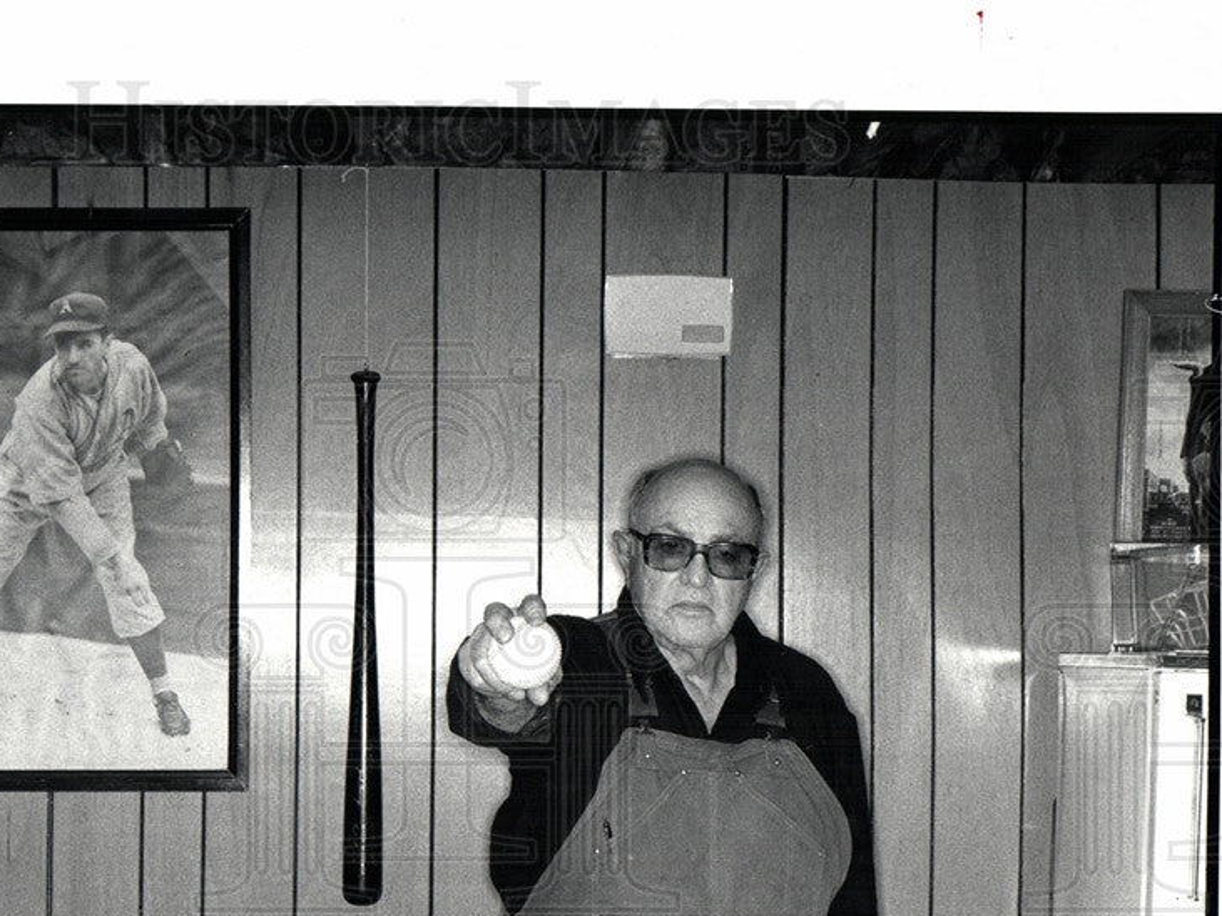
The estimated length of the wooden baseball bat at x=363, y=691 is 0.79m.
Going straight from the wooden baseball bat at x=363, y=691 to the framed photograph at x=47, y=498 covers 0.55m.
